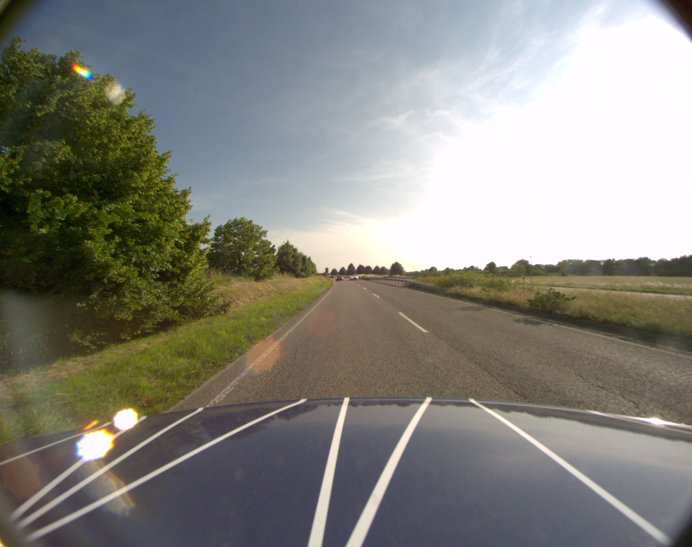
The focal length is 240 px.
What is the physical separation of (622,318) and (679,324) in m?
0.88

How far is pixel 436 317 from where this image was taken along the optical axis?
8916 mm

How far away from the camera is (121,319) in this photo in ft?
17.4

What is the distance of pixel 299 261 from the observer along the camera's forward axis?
35.5 metres

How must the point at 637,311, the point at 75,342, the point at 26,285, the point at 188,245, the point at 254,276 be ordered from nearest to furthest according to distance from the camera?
the point at 75,342 < the point at 26,285 < the point at 637,311 < the point at 188,245 < the point at 254,276

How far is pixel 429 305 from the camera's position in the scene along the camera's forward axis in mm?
12095

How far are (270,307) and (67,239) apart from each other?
7.36 m

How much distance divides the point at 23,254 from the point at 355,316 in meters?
8.95

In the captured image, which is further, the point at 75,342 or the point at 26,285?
the point at 26,285

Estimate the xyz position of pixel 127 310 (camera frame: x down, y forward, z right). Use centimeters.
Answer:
(77, 547, -495)

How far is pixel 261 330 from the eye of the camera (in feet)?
22.4

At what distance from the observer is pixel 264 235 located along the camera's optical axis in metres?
21.0

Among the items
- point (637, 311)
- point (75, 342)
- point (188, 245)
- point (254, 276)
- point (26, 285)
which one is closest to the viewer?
point (75, 342)

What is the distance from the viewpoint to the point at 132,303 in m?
6.68

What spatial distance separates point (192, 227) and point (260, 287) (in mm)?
7633

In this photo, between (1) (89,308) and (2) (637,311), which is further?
(2) (637,311)

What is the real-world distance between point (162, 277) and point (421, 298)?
1322 cm

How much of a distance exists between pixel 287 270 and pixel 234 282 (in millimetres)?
18628

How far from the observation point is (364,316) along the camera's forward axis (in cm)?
946

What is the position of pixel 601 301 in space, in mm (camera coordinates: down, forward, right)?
(807, 7639, 7982)

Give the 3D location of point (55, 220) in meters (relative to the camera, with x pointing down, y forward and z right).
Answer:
(-1.24, 5.39, -6.46)

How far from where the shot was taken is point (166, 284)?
9.10 meters

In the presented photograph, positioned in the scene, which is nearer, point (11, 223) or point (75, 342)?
point (75, 342)
